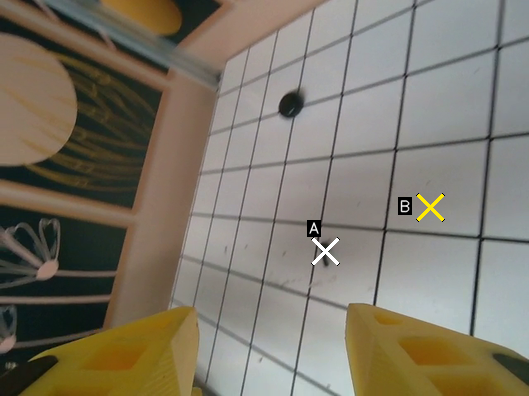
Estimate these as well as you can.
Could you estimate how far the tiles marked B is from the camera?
About 349 millimetres.
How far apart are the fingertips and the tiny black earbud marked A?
About 353 millimetres.
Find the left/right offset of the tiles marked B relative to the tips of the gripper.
Right by 175 millimetres.
